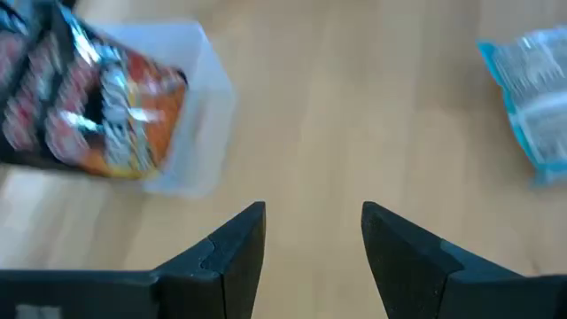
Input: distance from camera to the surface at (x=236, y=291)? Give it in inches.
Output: Roughly 2.7 in.
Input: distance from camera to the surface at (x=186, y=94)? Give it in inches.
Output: Roughly 12.3 in.
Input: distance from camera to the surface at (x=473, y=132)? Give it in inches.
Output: Roughly 9.0 in.
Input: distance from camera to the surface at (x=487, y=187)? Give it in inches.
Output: Roughly 8.5 in.
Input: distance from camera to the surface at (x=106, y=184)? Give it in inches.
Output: Roughly 11.8 in.
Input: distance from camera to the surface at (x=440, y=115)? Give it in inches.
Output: Roughly 9.4 in.
